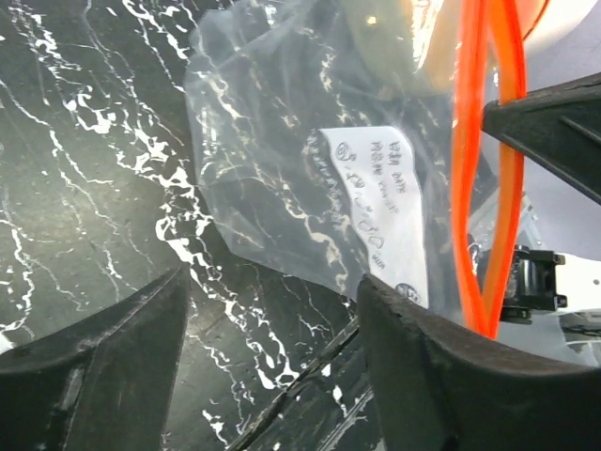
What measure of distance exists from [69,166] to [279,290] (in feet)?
0.77

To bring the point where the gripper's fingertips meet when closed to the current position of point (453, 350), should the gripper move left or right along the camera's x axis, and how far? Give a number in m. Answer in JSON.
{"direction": "right", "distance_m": 0.040}

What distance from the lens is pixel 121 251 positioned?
13.73 inches

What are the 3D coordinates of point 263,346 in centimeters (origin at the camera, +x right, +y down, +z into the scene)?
(-3.8, 12.3, 41.2)

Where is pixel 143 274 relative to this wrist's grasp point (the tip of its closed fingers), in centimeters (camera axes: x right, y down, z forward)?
(-13.0, 2.4, 20.6)

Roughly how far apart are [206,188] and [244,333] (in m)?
0.15

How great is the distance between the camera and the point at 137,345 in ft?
0.31

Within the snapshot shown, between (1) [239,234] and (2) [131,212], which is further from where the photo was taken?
(1) [239,234]

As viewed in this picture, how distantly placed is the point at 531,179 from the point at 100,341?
0.79 meters

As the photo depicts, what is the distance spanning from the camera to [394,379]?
102 mm

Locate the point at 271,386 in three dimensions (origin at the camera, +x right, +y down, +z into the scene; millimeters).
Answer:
(-29, 164, 409)

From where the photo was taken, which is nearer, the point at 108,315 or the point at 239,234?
the point at 108,315

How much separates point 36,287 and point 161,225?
11.5 centimetres

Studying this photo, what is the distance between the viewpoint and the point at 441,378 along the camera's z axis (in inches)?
2.90

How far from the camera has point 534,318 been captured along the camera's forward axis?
2.310ft

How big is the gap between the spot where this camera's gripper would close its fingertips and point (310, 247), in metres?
0.30

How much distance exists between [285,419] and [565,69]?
1.974 feet

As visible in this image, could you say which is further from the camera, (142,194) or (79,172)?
(142,194)

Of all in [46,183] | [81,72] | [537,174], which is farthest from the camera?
[537,174]

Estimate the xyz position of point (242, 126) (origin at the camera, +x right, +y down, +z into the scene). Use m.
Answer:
(-0.060, -0.103, 0.420)

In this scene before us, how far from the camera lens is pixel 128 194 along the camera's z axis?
0.36m

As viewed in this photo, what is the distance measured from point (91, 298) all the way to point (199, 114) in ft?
0.68

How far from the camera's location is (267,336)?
41.5 centimetres

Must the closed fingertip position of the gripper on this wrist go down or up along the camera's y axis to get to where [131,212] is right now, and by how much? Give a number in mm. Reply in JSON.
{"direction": "up", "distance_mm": 32}

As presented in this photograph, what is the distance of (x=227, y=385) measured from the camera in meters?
0.38

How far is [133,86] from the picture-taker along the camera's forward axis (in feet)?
1.24

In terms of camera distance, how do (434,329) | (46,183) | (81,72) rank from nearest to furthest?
(434,329), (46,183), (81,72)
